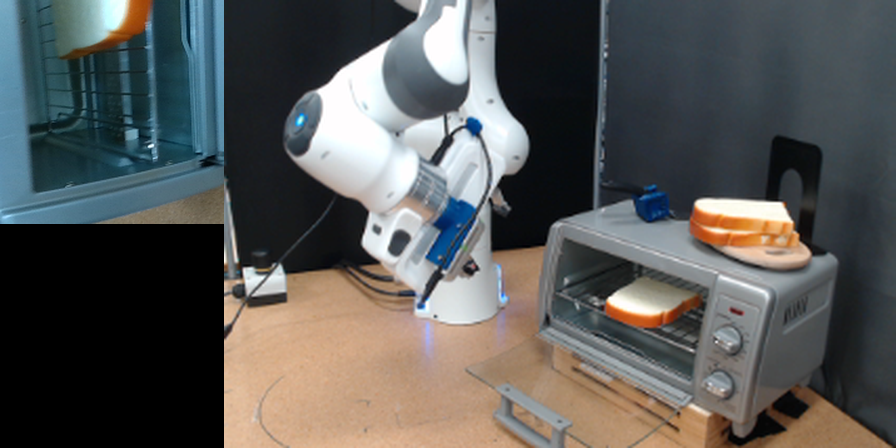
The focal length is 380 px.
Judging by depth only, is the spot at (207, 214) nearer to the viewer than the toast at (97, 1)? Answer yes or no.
No.
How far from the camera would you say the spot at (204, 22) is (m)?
Approximately 0.299 m.
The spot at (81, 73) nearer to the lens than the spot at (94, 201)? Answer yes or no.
No.
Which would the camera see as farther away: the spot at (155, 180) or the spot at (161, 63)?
That's the spot at (161, 63).
